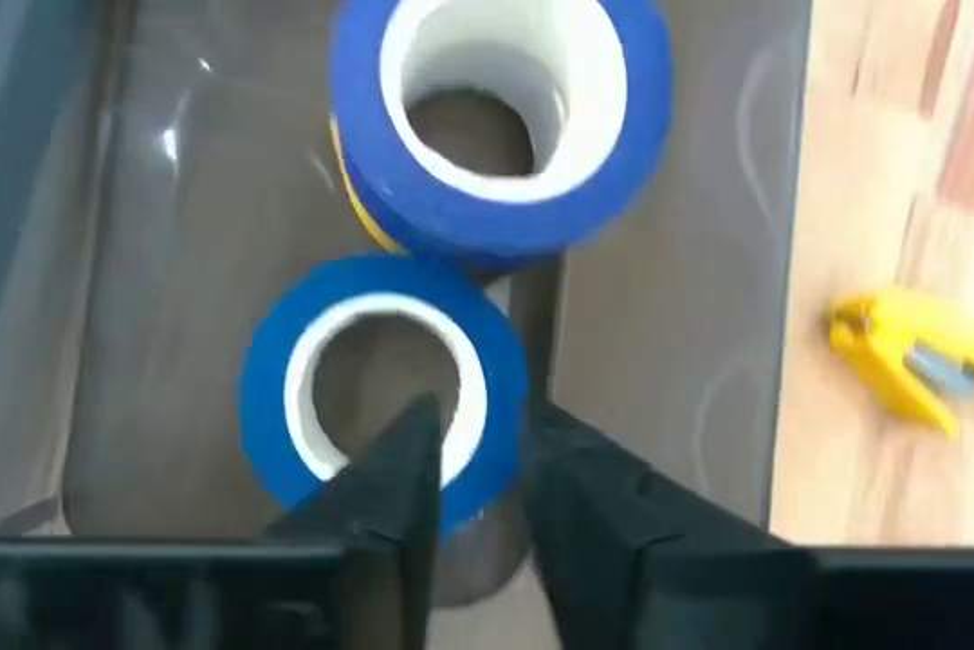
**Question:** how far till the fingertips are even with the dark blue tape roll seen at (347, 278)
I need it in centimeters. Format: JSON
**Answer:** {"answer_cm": 2.0}

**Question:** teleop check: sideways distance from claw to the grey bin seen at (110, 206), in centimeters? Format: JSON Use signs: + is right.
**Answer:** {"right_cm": -9.1}

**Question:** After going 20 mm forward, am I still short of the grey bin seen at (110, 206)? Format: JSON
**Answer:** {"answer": true}

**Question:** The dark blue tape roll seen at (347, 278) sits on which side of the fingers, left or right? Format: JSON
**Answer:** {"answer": "left"}

